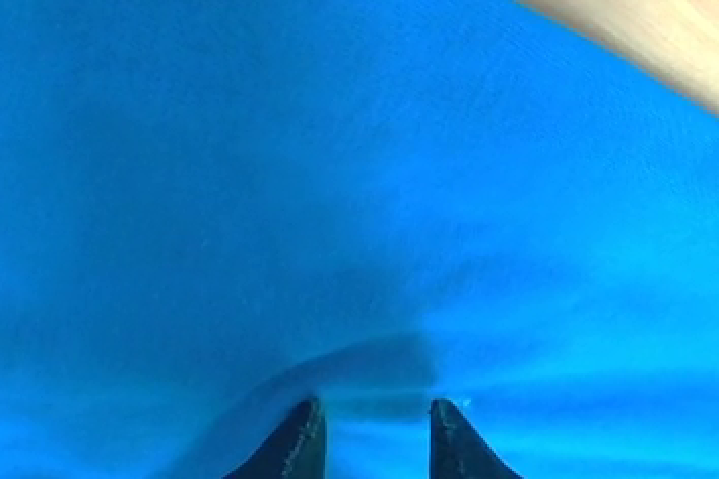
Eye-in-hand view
claw tip to the fabric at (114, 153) distance	7 centimeters
